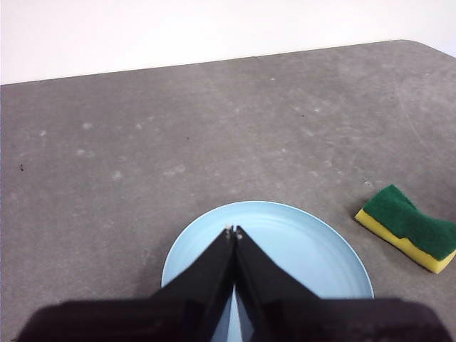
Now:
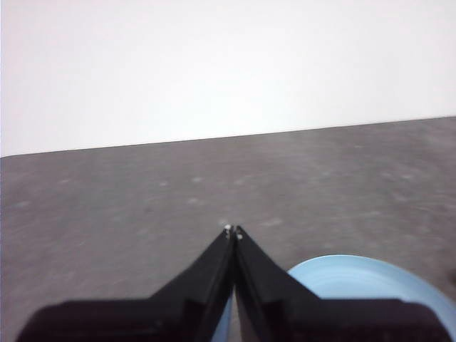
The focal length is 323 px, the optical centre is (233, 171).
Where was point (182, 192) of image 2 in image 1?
[69, 142]
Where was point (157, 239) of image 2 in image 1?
[34, 203]
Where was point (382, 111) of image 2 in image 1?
[297, 38]
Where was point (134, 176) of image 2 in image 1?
[6, 125]
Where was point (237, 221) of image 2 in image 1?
[135, 171]
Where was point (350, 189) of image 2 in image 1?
[261, 126]
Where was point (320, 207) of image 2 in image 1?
[229, 149]
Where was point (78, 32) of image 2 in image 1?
out of view
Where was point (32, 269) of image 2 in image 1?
out of view
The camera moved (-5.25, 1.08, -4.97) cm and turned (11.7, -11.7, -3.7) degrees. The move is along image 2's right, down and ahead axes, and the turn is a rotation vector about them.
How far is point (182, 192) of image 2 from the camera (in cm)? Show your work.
In image 1: (69, 142)
Lens distortion: small
Without the rotation = (69, 142) rotated by (-11.7, 11.7, 3.7) degrees = (145, 200)
Disparity in x = 145 - 182 = -37 px
Pixels from centre = 145 - 233 = -88 px
Depth = (focal length * move right - pixels from centre * move ahead) / disparity = (323 * (-5.25) - (-88) * (-4.97)) / (-37) = (-1695.75 - 437.36) / (-37) = -2133.11 / (-37) = 57.7 cm
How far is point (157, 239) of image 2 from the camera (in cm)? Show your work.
In image 1: (34, 203)
Lens distortion: small
Without the rotation = (34, 203) rotated by (-11.7, 11.7, 3.7) degrees = (107, 255)
Disparity in x = 107 - 157 = -50 px
Pixels from centre = 107 - 233 = -126 px
Depth = (focal length * move right - pixels from centre * move ahead) / disparity = (323 * (-5.25) - (-126) * (-4.97)) / (-50) = (-1695.75 - 626.22) / (-50) = -2321.97 / (-50) = 46.4 cm
